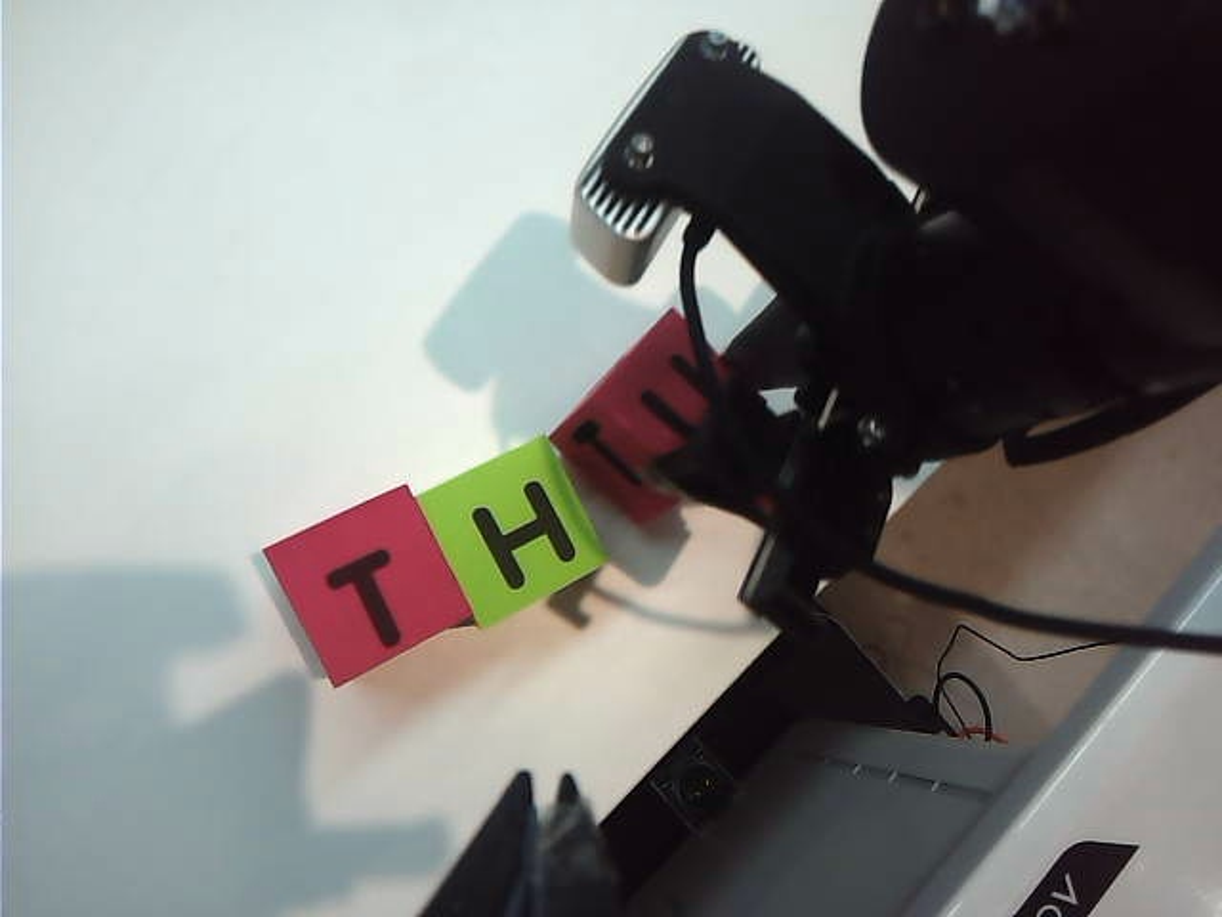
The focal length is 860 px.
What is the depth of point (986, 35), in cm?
13.2
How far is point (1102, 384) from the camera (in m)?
0.181
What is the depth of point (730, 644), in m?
0.365
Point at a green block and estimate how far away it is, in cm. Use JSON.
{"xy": [516, 533], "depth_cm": 30.2}
